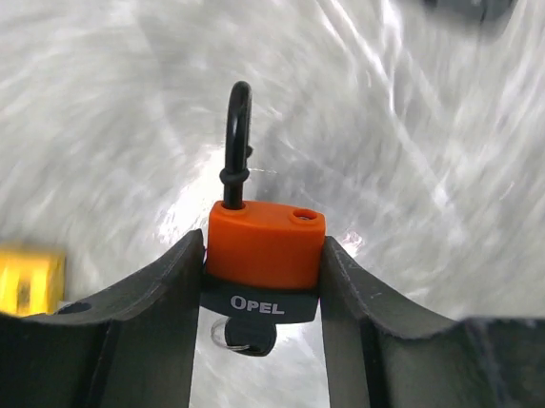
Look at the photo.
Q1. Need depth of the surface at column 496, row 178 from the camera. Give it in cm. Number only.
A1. 25.9

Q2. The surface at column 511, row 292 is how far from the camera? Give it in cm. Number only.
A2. 26.5

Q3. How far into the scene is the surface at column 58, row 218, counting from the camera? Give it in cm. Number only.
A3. 25.2

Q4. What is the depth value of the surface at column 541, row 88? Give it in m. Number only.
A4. 0.255

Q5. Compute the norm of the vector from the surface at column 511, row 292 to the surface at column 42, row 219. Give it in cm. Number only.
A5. 33.3

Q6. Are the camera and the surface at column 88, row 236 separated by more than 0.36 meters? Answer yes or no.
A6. No.

